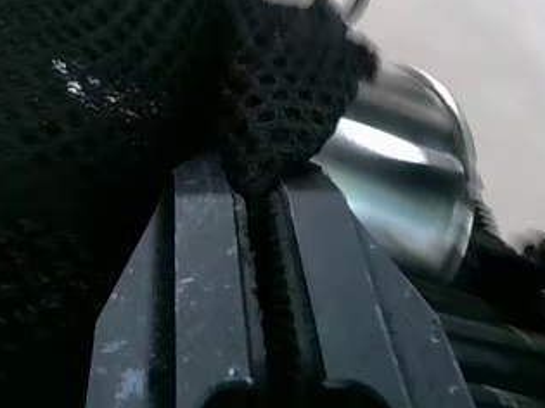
### I want to know how far point [379, 332] is from the camera. In millimeters, please. Just the number.
66

### Does the gap between the lens and point [33, 237] exceed 40 millimeters?
yes

### In terms of distance from the camera, does point [75, 85] exceed point [317, 308]?
yes

### Measure how far point [379, 332] and point [317, 308] are from each other. In millimeters, please. Just the number.
6

### Say the depth of point [334, 35]. In millimeters, please. Just the number.
109

### Judging from the image, how far is point [75, 85] from point [334, 35] (millimeters)? Just the number.
42

### distance point [400, 192] and point [33, 237]
In millimeters, please. Just the number.
56

### Where along the depth axis is point [400, 192], counting from the camera (millimeters)? Just the number.
111

